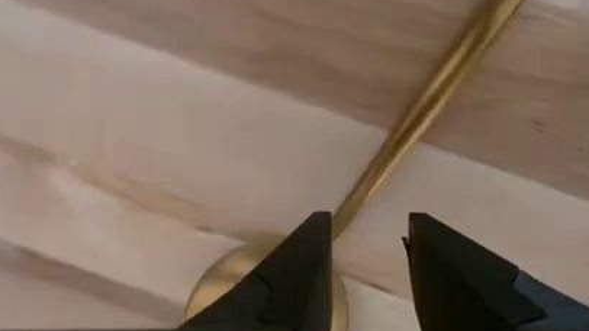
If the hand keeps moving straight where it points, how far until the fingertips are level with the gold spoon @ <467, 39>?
2.4 cm
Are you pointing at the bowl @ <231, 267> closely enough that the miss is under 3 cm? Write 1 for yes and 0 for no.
0
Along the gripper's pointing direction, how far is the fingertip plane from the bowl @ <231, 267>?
3.8 cm
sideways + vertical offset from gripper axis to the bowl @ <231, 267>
Left 4.4 cm and down 3.8 cm
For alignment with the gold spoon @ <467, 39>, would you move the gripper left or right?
Right
